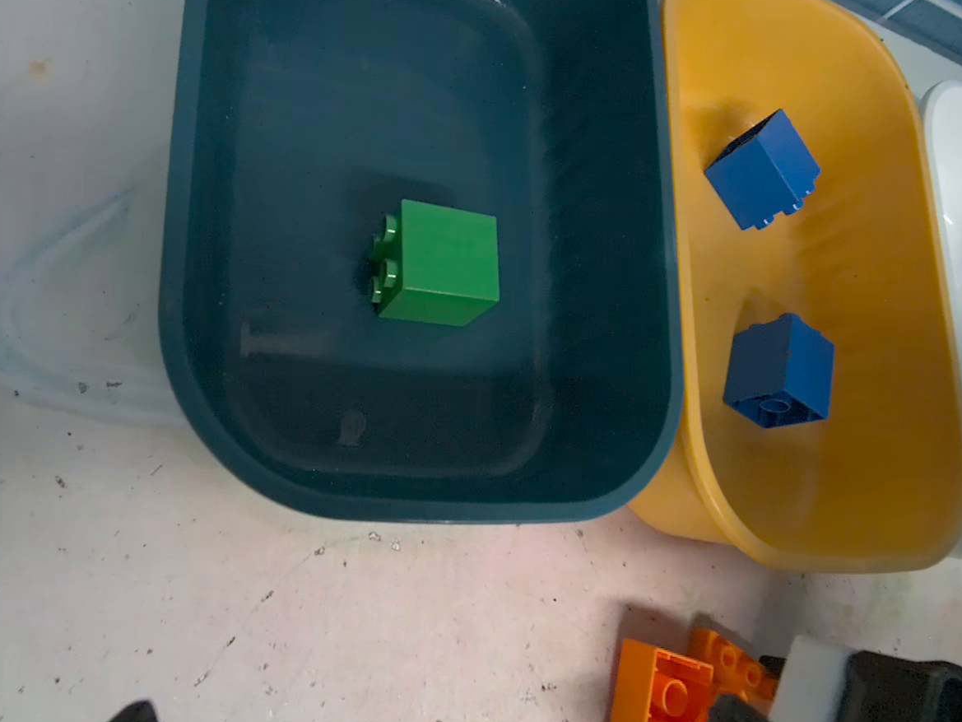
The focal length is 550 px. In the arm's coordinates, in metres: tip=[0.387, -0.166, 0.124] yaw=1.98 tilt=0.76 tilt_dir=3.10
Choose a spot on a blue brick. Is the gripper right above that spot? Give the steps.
Blue brick: at (782, 354)
Going straight down, the gripper lands at: (302, 616)
Error right in the picture ≈ 0.212 m
Error up in the picture ≈ 0.102 m
Picture right, in the arm's axes = (cos(yaw), sin(yaw)) = (cos(1.98), sin(1.98)) = (-0.398, 0.917)
Picture up, in the arm's axes = (-sin(yaw), cos(yaw)) = (-0.917, -0.398)
Move = error right * picture right + error up * picture up = 0.212 * (-0.398, 0.917) + 0.102 * (-0.917, -0.398) = (-0.178, 0.154) m
Goal = tip + move = (0.387, -0.166) + (-0.178, 0.154) = (0.209, -0.012) m
Distance to move = sqrt((-0.178)^2 + 0.154^2) = 0.235 m
Lined up (within 0.02 m)? 0.235 >= 0.02, so no
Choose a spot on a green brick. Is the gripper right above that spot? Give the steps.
Green brick: at (436, 248)
Going straight down, the gripper lands at: (302, 616)
Error right in the picture ≈ 0.035 m
Error up in the picture ≈ 0.121 m
Picture right, in the arm's axes = (cos(yaw), sin(yaw)) = (cos(1.98), sin(1.98)) = (-0.398, 0.917)
Picture up, in the arm's axes = (-sin(yaw), cos(yaw)) = (-0.917, -0.398)
Move = error right * picture right + error up * picture up = 0.035 * (-0.398, 0.917) + 0.121 * (-0.917, -0.398) = (-0.125, -0.016) m
Goal = tip + move = (0.387, -0.166) + (-0.125, -0.016) = (0.262, -0.182) m
Distance to move = sqrt((-0.125)^2 + (-0.016)^2) = 0.126 m
Lined up (within 0.02 m)? 0.126 >= 0.02, so no
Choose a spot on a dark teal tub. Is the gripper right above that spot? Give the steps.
Dark teal tub: at (420, 32)
Going straight down, the gripper lands at: (302, 616)
Error right in the picture ≈ 0.040 m
Error up in the picture ≈ 0.232 m
Picture right, in the arm's axes = (cos(yaw), sin(yaw)) = (cos(1.98), sin(1.98)) = (-0.398, 0.917)
Picture up, in the arm's axes = (-sin(yaw), cos(yaw)) = (-0.917, -0.398)
Move = error right * picture right + error up * picture up = 0.040 * (-0.398, 0.917) + 0.232 * (-0.917, -0.398) = (-0.229, -0.056) m
Goal = tip + move = (0.387, -0.166) + (-0.229, -0.056) = (0.158, -0.222) m
Distance to move = sqrt((-0.229)^2 + (-0.056)^2) = 0.236 m
Lined up (within 0.02 m)? 0.236 >= 0.02, so no
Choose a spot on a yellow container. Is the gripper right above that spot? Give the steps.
Yellow container: at (842, 495)
Going straight down, the gripper lands at: (302, 616)
Error right in the picture ≈ 0.261 m
Error up in the picture ≈ 0.042 m
Picture right, in the arm's axes = (cos(yaw), sin(yaw)) = (cos(1.98), sin(1.98)) = (-0.398, 0.917)
Picture up, in the arm's axes = (-sin(yaw), cos(yaw)) = (-0.917, -0.398)
Move = error right * picture right + error up * picture up = 0.261 * (-0.398, 0.917) + 0.042 * (-0.917, -0.398) = (-0.142, 0.223) m
Goal = tip + move = (0.387, -0.166) + (-0.142, 0.223) = (0.245, 0.057) m
Distance to move = sqrt((-0.142)^2 + 0.223^2) = 0.264 m
Lined up (within 0.02 m)? 0.264 >= 0.02, so no
